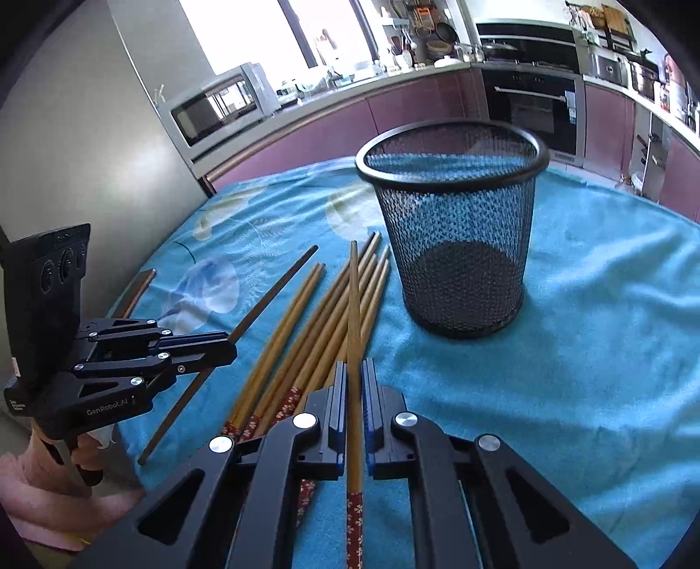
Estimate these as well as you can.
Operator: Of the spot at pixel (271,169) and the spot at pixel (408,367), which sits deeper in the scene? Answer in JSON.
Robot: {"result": "spot at pixel (271,169)"}
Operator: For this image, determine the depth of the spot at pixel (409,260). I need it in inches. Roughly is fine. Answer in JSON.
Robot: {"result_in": 5}
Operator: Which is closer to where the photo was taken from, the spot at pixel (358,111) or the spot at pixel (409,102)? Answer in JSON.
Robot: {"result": "spot at pixel (358,111)"}
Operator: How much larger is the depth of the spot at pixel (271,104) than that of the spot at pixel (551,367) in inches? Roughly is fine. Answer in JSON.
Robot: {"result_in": 26}
